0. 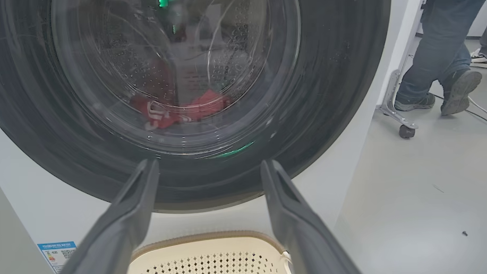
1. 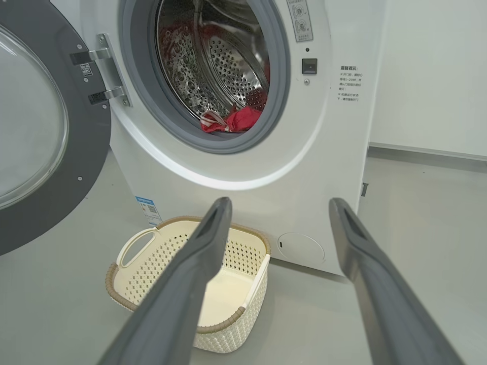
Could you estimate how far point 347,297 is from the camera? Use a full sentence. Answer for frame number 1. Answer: The z-distance from the camera to point 347,297 is 0.530 metres.
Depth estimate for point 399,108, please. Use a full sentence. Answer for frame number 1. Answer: Point 399,108 is at a depth of 0.850 metres.
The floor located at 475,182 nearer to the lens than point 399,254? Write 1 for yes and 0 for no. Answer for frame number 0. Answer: 0
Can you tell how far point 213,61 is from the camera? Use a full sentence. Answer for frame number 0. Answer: Point 213,61 appears at a camera distance of 0.384 metres.
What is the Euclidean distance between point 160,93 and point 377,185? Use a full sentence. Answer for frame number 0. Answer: distance from point 160,93 to point 377,185 is roughly 0.744 metres
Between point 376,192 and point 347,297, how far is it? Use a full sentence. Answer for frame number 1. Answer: Point 376,192 lies at a distance from point 347,297 of about 0.452 metres.
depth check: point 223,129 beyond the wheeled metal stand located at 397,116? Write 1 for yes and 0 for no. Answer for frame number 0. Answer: 0
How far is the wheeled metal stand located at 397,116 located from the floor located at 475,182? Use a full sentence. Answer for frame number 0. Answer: The floor located at 475,182 lies at a distance from the wheeled metal stand located at 397,116 of about 0.362 metres.
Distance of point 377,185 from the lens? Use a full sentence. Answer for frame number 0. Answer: The distance from the camera to point 377,185 is 0.849 metres.
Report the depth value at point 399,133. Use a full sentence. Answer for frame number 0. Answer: The estimated depth of point 399,133 from the camera is 1.133 metres.
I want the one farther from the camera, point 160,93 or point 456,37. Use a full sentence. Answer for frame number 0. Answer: Checking point 160,93 against point 456,37, the farther from the camera turns out to be point 456,37.
